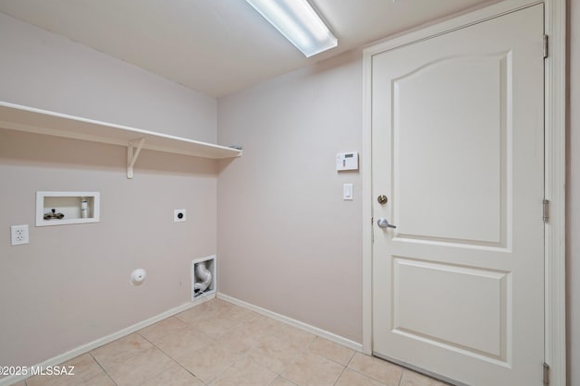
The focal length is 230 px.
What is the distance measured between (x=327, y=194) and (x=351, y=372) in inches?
48.8

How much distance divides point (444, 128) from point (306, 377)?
1812 mm

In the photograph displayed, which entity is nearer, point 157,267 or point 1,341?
point 1,341

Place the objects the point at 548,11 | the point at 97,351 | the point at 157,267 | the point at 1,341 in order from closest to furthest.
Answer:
the point at 548,11
the point at 1,341
the point at 97,351
the point at 157,267

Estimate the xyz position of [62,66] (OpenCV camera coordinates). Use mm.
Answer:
(-1618, -904, 1643)

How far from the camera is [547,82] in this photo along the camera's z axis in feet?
3.92

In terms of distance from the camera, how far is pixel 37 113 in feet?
4.21

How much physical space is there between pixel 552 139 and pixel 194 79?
8.72ft

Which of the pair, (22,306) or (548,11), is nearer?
(548,11)

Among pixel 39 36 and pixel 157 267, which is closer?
pixel 39 36

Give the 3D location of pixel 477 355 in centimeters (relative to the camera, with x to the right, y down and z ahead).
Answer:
(111, 96, 138)

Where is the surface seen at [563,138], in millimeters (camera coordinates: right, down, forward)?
(1359, -274, 1157)

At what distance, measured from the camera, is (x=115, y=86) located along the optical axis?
6.26 ft

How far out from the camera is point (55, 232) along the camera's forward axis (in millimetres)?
1618

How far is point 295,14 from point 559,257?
1935 millimetres

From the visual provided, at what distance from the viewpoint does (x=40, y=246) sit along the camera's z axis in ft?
5.11

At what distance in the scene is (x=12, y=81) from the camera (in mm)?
1461

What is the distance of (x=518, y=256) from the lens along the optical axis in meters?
1.28

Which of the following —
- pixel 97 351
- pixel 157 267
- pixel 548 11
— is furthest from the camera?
pixel 157 267

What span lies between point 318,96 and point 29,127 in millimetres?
2018

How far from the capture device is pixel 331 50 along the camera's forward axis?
1.78 meters

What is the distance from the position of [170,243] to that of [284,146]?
4.76 feet

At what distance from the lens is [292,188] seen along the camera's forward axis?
2.11 m
